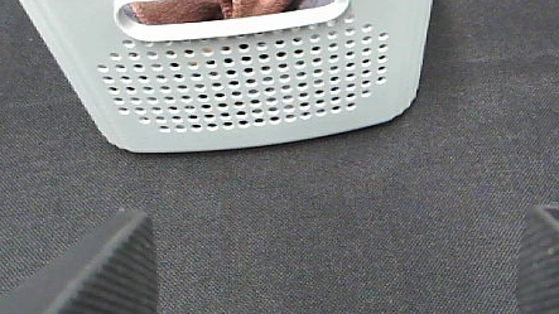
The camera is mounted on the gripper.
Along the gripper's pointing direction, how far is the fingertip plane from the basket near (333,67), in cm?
Around 26.3 cm
